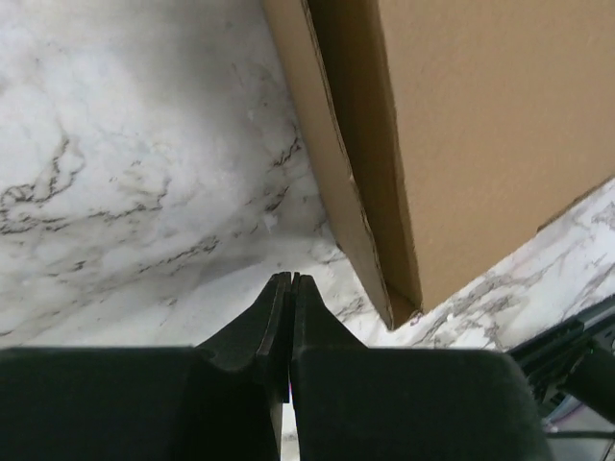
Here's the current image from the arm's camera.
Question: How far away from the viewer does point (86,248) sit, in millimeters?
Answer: 128 mm

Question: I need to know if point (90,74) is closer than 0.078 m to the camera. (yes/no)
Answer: no

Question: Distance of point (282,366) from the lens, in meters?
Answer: 0.040 m

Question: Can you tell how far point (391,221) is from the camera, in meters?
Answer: 0.112 m

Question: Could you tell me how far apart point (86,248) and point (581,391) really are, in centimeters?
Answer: 47.2 cm

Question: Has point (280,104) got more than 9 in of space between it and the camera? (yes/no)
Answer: no

